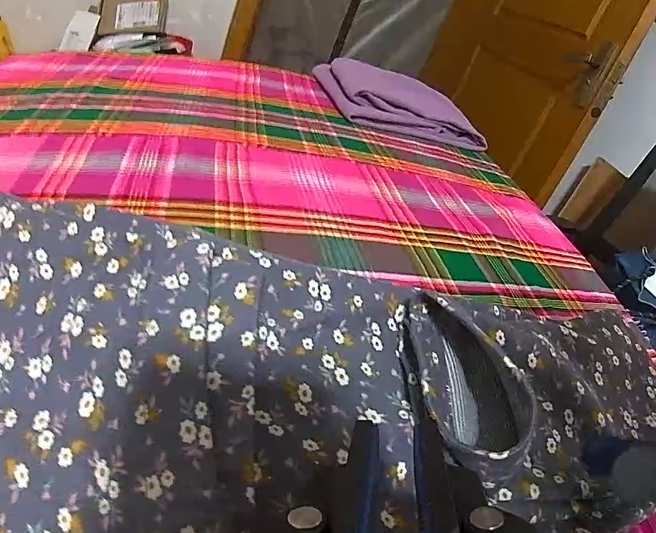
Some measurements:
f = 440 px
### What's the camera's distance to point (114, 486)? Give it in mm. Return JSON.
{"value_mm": 117}

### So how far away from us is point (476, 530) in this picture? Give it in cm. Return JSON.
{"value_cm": 6.5}

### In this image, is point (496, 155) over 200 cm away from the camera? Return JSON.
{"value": false}

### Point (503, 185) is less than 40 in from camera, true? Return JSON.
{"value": true}

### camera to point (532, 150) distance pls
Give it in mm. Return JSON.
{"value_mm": 998}

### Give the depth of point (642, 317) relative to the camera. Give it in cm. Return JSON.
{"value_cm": 64.4}

